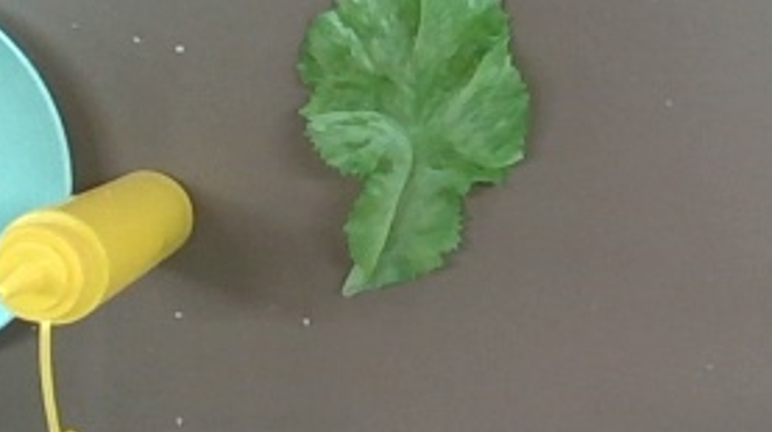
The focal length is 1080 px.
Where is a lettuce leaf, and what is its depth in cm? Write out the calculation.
Pixel: (413, 110)
Endpoints: (316, 149), (527, 98)
Apparent size = √((527 - 316)² + (149 - 98)²) = 217 px
True size ≈ 11.0 cm
Depth = focal length × true size / apparent size = 1080 × 11.0 / 217 = 54.7 cm
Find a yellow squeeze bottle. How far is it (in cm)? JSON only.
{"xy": [73, 255], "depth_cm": 42.1}
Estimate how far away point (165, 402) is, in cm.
59.1
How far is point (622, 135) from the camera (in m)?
0.561
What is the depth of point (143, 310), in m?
0.582
